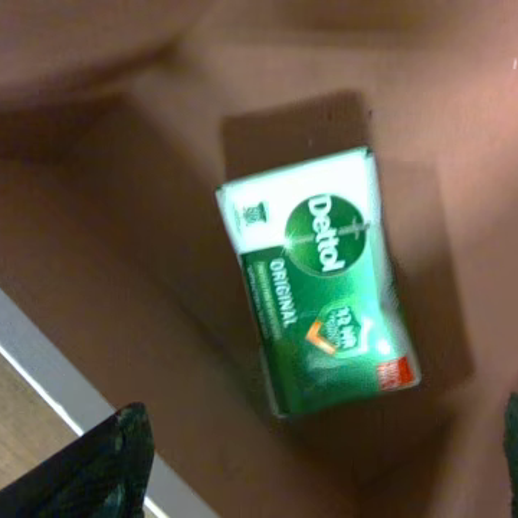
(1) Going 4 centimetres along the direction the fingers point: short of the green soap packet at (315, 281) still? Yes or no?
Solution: Yes.
